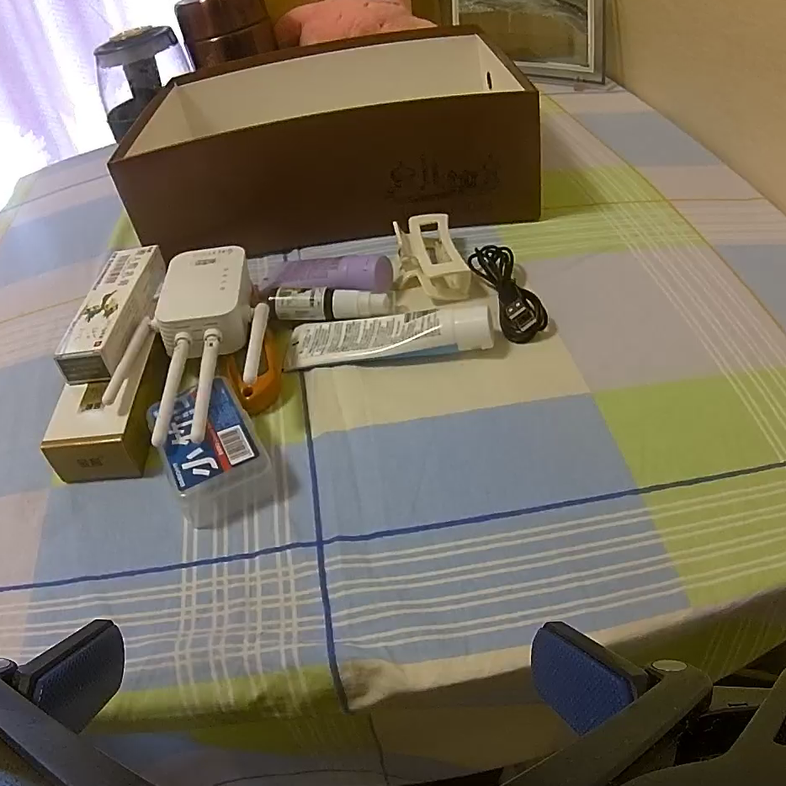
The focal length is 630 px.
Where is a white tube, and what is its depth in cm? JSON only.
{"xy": [397, 332], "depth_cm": 39.7}
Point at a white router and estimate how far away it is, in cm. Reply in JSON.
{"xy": [204, 299], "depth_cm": 39.7}
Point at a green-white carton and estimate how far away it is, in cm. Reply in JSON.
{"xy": [107, 307], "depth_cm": 39.7}
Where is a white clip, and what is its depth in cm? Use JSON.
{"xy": [435, 252], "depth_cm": 42.9}
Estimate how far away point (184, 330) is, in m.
0.392
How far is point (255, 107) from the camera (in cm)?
61.5
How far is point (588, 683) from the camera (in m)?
0.101
